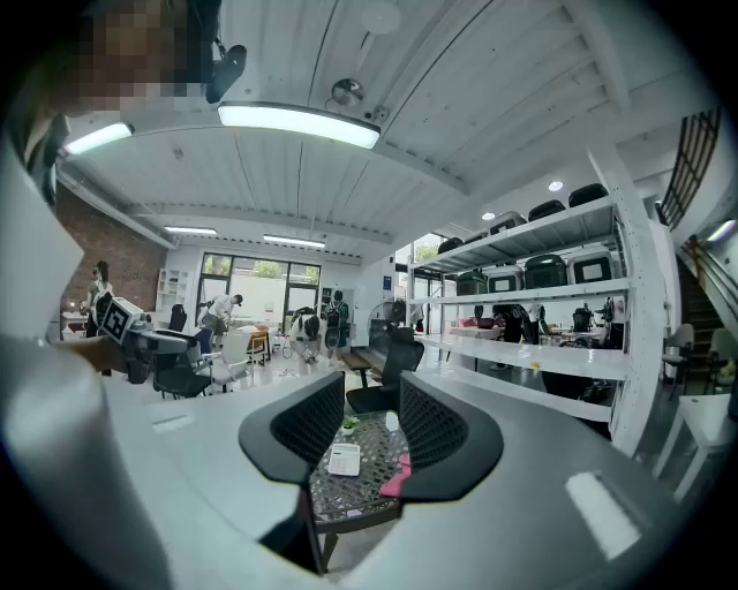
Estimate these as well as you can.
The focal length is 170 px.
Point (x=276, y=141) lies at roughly 4.3 feet from the camera.
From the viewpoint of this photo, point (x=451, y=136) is 4.0 feet away.
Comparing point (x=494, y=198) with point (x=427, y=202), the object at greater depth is point (x=427, y=202).
